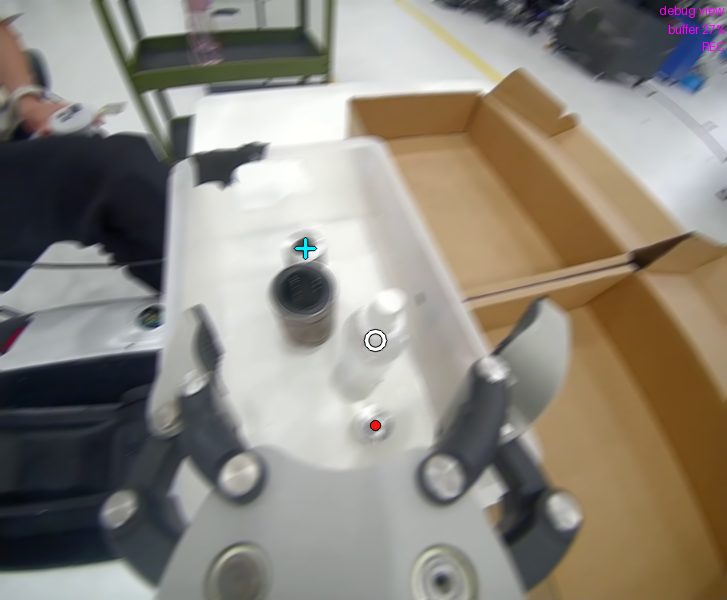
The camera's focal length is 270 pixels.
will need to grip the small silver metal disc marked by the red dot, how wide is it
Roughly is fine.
My estimate is 3 cm.
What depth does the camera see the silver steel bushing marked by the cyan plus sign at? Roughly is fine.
Looks like 26 cm.
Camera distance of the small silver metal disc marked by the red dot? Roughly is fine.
It's about 23 cm away.
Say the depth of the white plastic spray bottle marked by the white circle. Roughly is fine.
About 15 cm from the camera.
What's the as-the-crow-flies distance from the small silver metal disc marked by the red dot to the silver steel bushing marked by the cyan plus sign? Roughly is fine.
Estimated: 17 cm.
